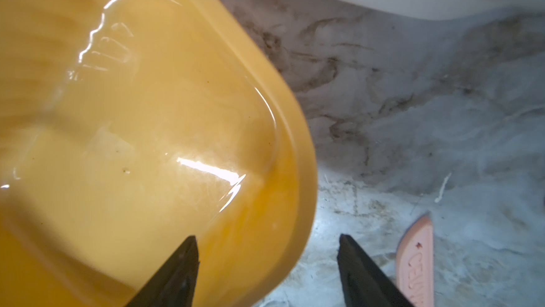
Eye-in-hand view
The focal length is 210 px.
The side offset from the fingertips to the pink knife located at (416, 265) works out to 0.09 m to the right.
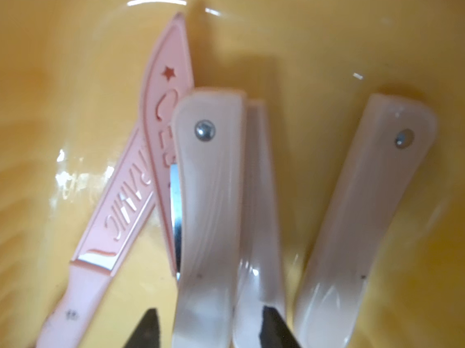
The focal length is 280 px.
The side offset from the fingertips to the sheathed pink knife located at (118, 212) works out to 0.04 m to the left.
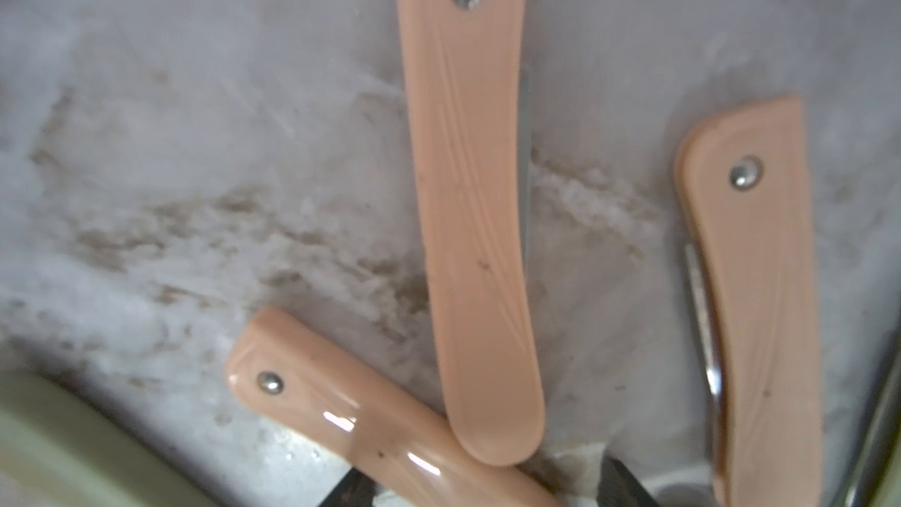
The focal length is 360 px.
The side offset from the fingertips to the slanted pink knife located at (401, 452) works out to 0.02 m to the left.
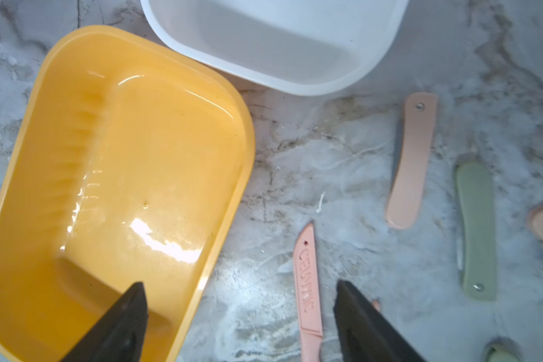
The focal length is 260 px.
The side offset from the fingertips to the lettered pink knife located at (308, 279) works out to 0.05 m to the right.
